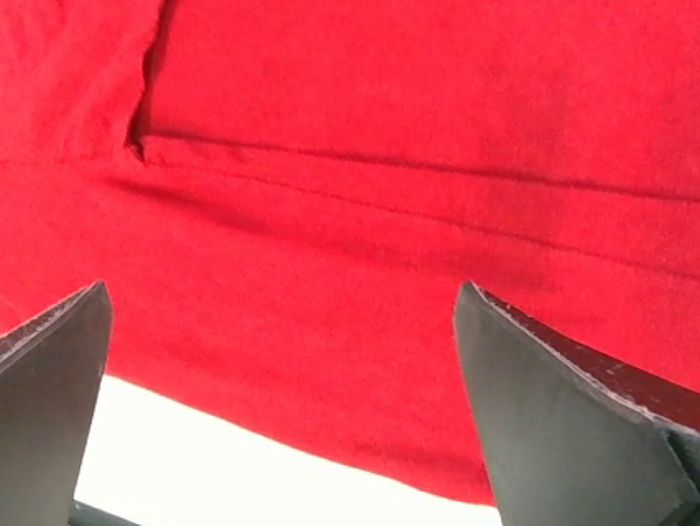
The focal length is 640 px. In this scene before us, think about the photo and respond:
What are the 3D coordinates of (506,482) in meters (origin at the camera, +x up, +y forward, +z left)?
(-0.040, 0.123, -0.028)

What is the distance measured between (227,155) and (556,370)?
0.785 feet

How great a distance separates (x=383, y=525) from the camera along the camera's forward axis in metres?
0.323

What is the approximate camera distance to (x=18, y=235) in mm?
343

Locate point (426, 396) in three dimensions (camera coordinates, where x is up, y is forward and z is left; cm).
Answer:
(-6.2, 30.8, -3.5)

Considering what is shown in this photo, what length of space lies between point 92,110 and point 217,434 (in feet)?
0.591

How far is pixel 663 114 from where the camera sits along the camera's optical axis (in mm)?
271

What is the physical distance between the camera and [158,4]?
0.992 ft

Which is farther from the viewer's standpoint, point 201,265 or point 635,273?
point 201,265

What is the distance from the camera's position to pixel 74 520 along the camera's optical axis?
1.196 feet

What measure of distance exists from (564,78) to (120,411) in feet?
0.912

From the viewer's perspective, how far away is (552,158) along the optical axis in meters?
0.282

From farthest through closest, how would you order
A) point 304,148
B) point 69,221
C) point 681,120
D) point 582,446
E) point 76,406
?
1. point 69,221
2. point 304,148
3. point 681,120
4. point 76,406
5. point 582,446

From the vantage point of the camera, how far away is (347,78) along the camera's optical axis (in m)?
0.295

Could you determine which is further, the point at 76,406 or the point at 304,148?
the point at 304,148

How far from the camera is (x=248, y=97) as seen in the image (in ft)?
1.004

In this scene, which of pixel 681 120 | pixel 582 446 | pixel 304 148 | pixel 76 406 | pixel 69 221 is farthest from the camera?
pixel 69 221

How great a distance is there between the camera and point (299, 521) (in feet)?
1.092

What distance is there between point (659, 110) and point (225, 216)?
197 mm

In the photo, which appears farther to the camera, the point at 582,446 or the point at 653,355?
the point at 653,355

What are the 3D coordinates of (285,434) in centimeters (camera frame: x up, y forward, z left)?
(-8.5, 32.5, 3.3)

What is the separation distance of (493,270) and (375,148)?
7.6cm
